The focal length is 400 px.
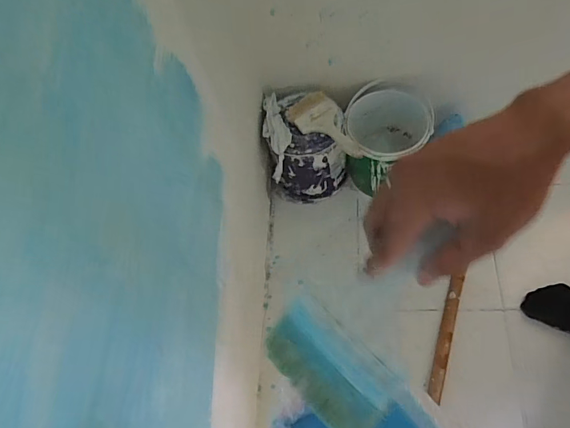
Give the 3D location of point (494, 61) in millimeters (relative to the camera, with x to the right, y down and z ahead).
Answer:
(455, -331, 827)

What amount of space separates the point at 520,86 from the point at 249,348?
84.1 cm

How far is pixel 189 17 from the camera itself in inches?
31.06

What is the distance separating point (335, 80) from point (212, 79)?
10.67 inches

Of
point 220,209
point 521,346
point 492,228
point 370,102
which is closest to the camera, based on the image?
point 492,228

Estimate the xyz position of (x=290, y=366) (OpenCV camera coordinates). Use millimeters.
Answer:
(5, 115, 306)

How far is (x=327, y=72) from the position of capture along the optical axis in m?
0.863

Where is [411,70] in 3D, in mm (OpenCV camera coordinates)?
(270, -306, 829)

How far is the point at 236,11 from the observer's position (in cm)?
75.9

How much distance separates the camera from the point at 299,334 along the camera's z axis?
0.301 metres

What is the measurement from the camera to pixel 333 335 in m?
0.287

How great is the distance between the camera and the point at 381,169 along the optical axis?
0.859 meters

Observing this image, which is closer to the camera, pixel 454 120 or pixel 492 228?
pixel 492 228

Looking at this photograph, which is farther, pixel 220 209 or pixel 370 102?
pixel 370 102

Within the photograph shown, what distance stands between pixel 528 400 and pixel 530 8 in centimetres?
74.1

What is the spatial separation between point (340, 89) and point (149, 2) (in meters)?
0.407

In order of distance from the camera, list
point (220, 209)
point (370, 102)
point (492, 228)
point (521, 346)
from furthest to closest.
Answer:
point (370, 102)
point (521, 346)
point (220, 209)
point (492, 228)

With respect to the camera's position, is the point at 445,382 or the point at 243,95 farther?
the point at 243,95

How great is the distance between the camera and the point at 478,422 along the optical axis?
28.31 inches

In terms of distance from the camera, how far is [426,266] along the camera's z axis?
248mm

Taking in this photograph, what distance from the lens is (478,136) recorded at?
226 millimetres

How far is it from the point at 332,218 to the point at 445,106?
0.375 m

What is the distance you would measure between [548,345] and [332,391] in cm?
66.4
